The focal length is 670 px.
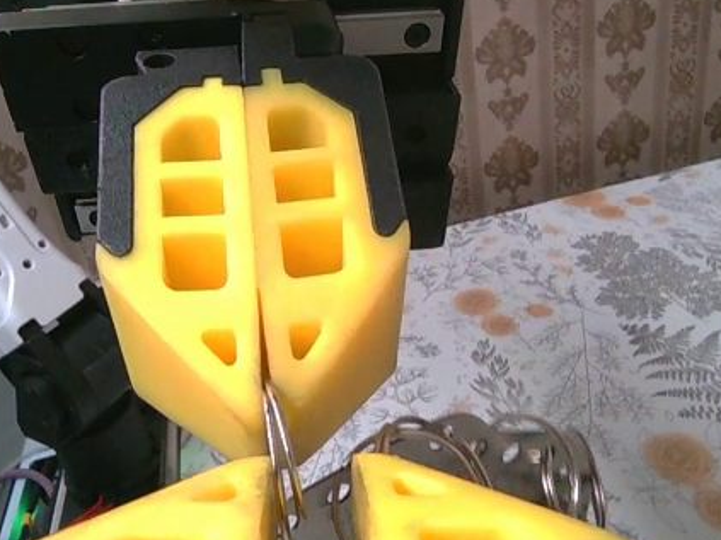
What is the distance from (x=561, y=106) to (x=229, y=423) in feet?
2.502

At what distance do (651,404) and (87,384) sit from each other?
14.86 inches

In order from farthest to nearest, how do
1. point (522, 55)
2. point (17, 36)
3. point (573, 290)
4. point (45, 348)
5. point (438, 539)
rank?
1. point (522, 55)
2. point (573, 290)
3. point (45, 348)
4. point (17, 36)
5. point (438, 539)

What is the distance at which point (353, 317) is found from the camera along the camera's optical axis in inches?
3.99

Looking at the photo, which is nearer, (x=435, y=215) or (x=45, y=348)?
(x=435, y=215)

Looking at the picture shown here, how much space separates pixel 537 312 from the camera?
586mm

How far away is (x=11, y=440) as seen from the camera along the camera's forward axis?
540mm

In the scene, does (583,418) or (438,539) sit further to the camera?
(583,418)

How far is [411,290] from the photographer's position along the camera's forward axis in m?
0.644

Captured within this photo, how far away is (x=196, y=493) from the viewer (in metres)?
0.079

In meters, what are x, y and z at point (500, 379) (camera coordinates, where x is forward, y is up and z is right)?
(0.524, -0.083, 0.106)

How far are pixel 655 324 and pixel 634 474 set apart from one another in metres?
0.158

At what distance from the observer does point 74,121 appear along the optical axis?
140mm

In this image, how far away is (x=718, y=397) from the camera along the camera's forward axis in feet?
1.570

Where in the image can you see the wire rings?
(490, 453)

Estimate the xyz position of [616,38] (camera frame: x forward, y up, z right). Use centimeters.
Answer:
(75.8, 26.2, 28.7)

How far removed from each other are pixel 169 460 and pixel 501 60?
539mm

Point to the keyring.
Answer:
(276, 445)

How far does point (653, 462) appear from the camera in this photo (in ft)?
1.444
